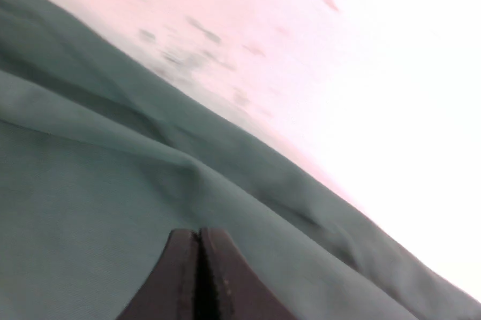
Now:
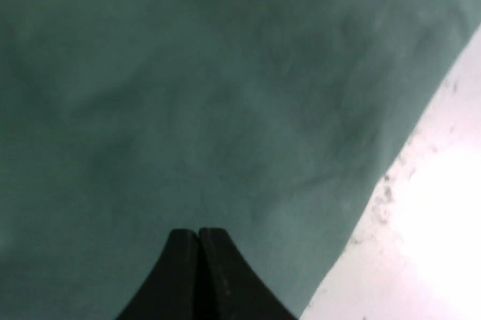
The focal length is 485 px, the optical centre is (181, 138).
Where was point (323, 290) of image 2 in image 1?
hidden
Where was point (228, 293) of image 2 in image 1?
on the gripper
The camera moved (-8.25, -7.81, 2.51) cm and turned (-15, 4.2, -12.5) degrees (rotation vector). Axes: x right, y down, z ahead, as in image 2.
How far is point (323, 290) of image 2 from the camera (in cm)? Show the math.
Same point in image 1: hidden, so can't triangulate
Depth ≈ 22.6 cm
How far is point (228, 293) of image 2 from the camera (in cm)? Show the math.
Same point in image 1: it moves with the camera, so can't triangulate
Depth ≈ 8.4 cm
